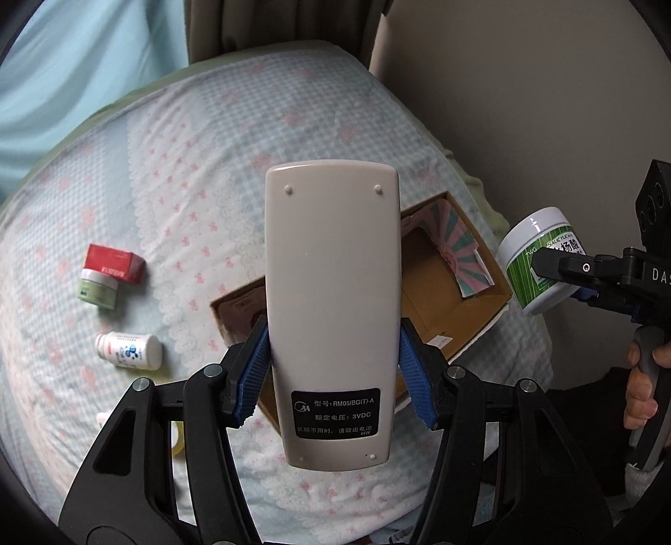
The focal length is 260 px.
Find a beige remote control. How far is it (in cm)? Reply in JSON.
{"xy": [331, 293], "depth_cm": 9.9}
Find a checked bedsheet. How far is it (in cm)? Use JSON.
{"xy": [201, 167], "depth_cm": 36.8}
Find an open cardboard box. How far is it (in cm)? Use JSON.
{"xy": [456, 302], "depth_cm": 35.7}
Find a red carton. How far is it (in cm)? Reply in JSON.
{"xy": [113, 261], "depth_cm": 26.6}
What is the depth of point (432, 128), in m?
0.662
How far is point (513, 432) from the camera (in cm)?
5.0
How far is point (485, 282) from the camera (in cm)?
30.6
